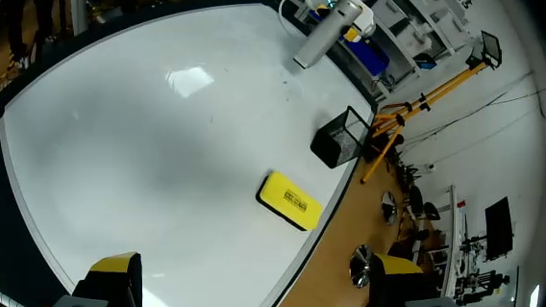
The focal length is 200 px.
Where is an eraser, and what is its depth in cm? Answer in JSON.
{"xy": [291, 201], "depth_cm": 30.7}
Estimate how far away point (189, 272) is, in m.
0.231
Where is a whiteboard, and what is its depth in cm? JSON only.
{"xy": [136, 147], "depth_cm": 25.2}
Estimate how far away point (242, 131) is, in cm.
34.1
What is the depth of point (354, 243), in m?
1.442
